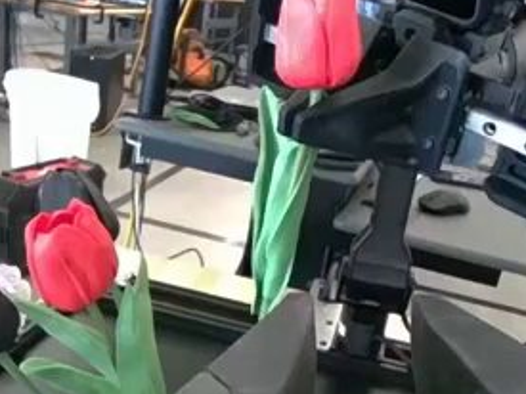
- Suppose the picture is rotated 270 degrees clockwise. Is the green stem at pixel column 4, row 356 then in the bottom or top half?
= bottom
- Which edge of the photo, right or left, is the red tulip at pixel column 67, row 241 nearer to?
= left
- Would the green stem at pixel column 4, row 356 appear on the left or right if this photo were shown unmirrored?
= left
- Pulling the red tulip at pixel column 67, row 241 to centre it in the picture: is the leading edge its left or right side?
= right
